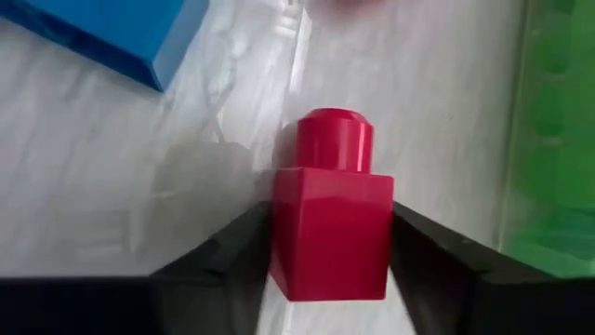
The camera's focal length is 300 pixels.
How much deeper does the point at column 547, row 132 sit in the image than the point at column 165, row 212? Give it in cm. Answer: By about 2.9cm.
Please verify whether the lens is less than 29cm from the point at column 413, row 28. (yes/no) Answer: Yes.
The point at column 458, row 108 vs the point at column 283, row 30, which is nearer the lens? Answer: The point at column 283, row 30 sits closer.
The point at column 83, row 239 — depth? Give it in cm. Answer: Estimated at 9.7cm.
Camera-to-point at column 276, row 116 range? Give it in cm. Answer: Maybe 11.7cm.
